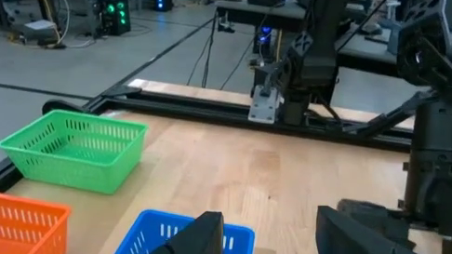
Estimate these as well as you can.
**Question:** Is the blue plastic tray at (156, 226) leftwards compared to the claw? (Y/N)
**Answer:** Y

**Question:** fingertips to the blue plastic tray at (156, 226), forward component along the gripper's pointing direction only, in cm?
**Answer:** 16.0 centimeters

